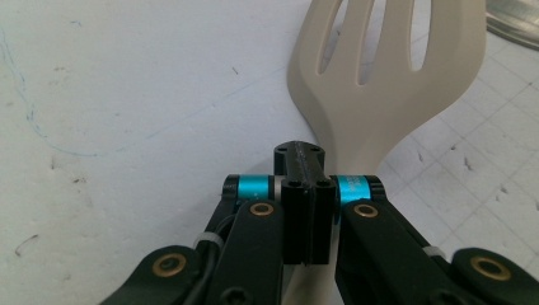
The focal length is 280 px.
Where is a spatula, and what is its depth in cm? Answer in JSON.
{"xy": [361, 117], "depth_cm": 9.8}
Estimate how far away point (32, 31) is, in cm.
14.8
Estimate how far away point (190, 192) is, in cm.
10.9
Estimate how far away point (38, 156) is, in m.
0.11
